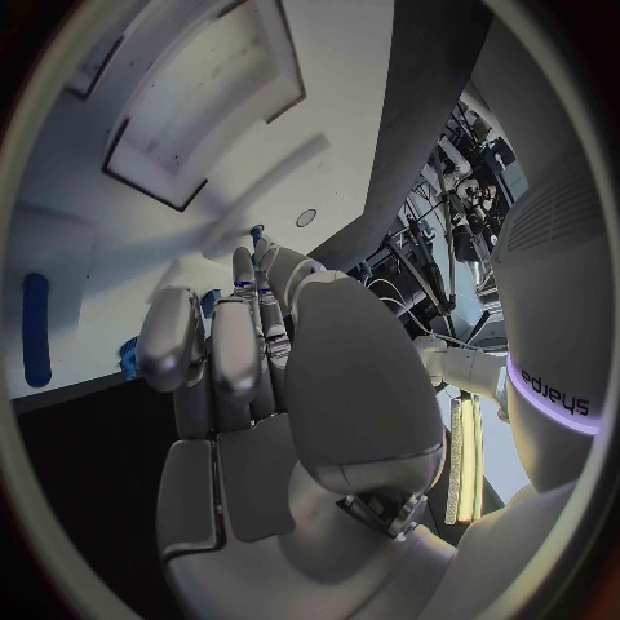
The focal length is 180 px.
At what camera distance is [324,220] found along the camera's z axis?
0.192 m

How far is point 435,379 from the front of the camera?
0.409m

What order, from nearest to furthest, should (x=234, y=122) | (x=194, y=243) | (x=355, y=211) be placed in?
(x=234, y=122) → (x=194, y=243) → (x=355, y=211)

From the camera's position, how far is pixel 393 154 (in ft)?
0.481

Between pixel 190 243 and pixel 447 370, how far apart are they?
1.922 ft

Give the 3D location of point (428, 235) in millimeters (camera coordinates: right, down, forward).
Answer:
(1078, -521, 1260)

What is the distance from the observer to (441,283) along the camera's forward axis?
23.07 inches

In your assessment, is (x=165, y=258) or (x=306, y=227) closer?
(x=165, y=258)

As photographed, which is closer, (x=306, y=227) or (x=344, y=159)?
(x=344, y=159)

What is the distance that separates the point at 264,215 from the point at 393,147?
144 mm

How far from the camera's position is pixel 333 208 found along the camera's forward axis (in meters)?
0.180

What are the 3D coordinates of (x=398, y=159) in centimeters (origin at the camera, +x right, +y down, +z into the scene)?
(10.9, -14.2, 16.0)

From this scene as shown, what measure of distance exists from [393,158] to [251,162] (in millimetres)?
162

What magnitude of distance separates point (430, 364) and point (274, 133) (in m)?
0.556

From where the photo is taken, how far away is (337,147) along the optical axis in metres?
0.105

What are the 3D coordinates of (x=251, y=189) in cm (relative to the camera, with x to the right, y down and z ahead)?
(-3.5, -6.1, 9.8)

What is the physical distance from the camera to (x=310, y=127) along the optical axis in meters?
0.081

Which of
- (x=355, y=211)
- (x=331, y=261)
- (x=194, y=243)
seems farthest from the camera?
(x=331, y=261)

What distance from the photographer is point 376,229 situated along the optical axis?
1.209 ft

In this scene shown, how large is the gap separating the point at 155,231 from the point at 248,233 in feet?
0.224

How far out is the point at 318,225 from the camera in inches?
7.52

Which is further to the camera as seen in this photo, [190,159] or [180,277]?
[180,277]

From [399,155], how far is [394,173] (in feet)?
0.113
